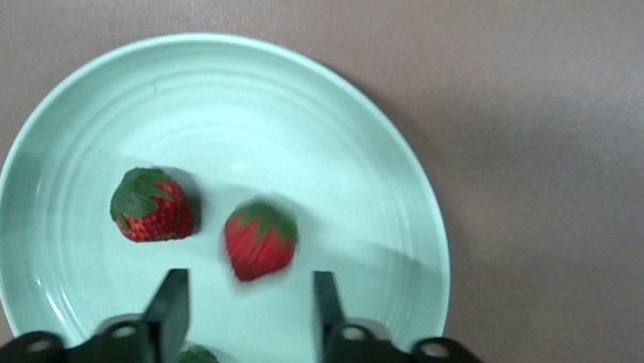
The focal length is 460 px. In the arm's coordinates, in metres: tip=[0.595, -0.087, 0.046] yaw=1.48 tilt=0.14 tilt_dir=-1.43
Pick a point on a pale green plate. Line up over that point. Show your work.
Pale green plate: at (251, 119)
Where the gripper would land: (262, 280)
Offset right in the picture: about -0.006 m
Offset up in the picture: about 0.067 m
Picture right, in the arm's axes = (cos(yaw), sin(yaw)) = (cos(1.48), sin(1.48)) = (0.091, 0.996)
Picture up, in the arm's axes = (-sin(yaw), cos(yaw)) = (-0.996, 0.091)
Move = offset right * picture right + offset up * picture up = -0.006 * (0.091, 0.996) + 0.067 * (-0.996, 0.091) = (-0.067, 0.000) m
Target = tip + move = (0.595, -0.087) + (-0.067, 0.000) = (0.528, -0.087) m
Distance to move = sqrt((-0.067)^2 + 0.000^2) = 0.067 m
Lined up before moving (within 0.02 m)? 0.067 >= 0.02, so no
